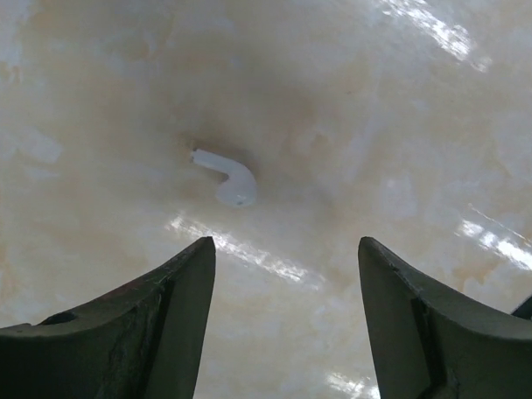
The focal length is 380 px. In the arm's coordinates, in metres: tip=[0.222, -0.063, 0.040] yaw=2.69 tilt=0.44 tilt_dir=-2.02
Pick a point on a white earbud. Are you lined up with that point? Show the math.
White earbud: pixel (235, 192)
Where the gripper would land: (288, 210)
Gap right in the image: about -0.024 m
Gap up in the image: about 0.010 m
Image right, in the arm's axes = (cos(yaw), sin(yaw)) = (cos(2.69), sin(2.69)) = (-0.900, 0.436)
Image up, in the arm's axes = (-sin(yaw), cos(yaw)) = (-0.436, -0.900)
Move = gap right * image right + gap up * image up = -0.024 * (-0.900, 0.436) + 0.010 * (-0.436, -0.900) = (0.017, -0.019) m
New position = tip + move = (0.222, -0.063) + (0.017, -0.019) = (0.239, -0.082) m
Length of the move = sqrt(0.017^2 + (-0.019)^2) = 0.025 m
Lined up (within 0.02 m)? 0.025 >= 0.02, so no
